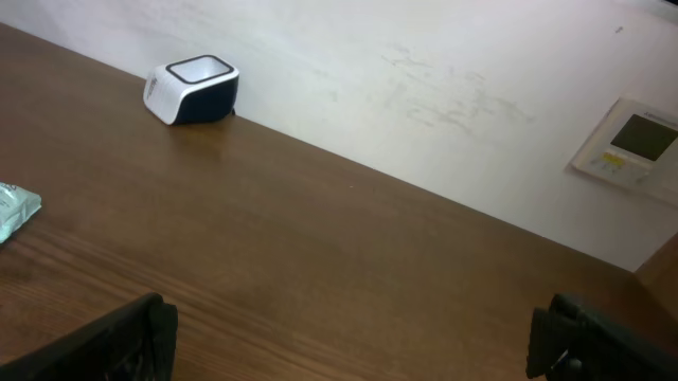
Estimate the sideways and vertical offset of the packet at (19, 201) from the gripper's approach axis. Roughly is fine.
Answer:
left: 249 mm, then down: 48 mm
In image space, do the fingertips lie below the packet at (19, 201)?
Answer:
yes
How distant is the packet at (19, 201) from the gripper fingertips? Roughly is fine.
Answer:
303 mm
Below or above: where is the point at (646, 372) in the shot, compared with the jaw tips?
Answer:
below
